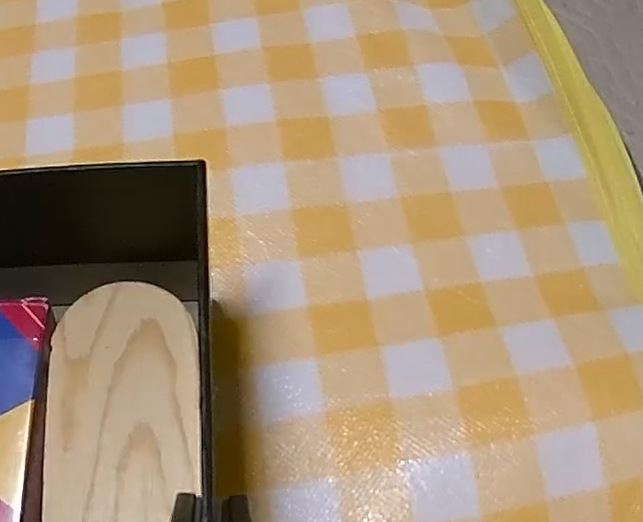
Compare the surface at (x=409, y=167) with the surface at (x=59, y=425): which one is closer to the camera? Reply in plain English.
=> Checking the surface at (x=409, y=167) against the surface at (x=59, y=425), the one with less depth is the surface at (x=59, y=425).
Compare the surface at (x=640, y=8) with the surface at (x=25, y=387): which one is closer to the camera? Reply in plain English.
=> Checking the surface at (x=640, y=8) against the surface at (x=25, y=387), the one with less depth is the surface at (x=25, y=387).
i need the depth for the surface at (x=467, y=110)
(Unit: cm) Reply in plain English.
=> From the lens, the surface at (x=467, y=110) is about 26.6 centimeters away.
